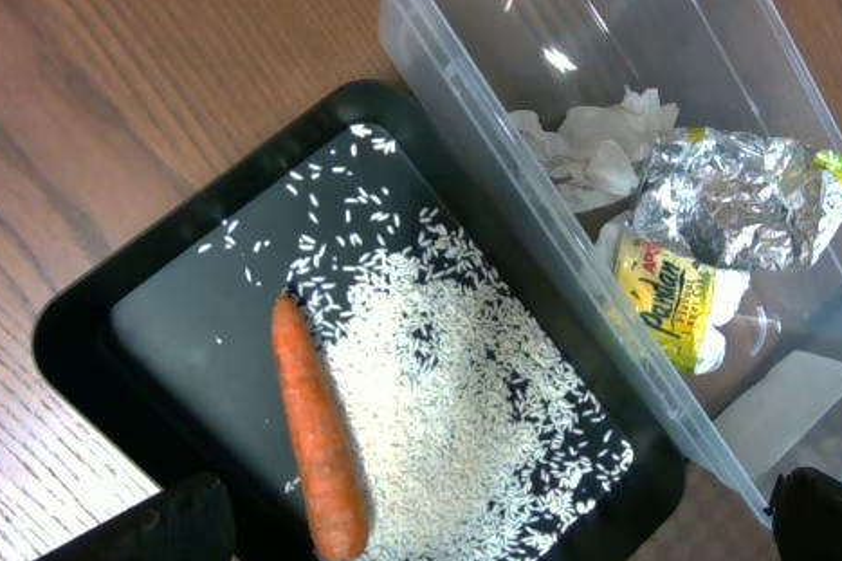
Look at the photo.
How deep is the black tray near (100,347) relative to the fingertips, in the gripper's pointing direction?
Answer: 155 mm
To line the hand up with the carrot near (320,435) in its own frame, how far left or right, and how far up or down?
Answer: Left 83 mm, then down 107 mm
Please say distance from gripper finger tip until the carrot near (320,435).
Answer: 198 mm
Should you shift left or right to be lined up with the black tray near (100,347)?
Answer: Left
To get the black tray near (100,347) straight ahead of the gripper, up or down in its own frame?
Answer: Down
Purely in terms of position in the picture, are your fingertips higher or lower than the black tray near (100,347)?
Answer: Lower
